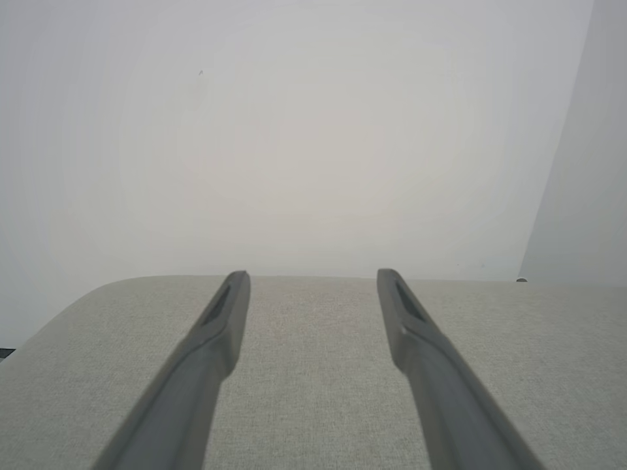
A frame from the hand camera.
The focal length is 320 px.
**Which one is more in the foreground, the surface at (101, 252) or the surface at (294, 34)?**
The surface at (294, 34).

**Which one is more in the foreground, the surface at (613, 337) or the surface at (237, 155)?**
The surface at (613, 337).

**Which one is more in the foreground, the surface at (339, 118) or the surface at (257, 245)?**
The surface at (339, 118).

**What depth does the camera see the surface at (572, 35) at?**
23.2 in.

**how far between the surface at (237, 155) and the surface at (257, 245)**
7.8 in.

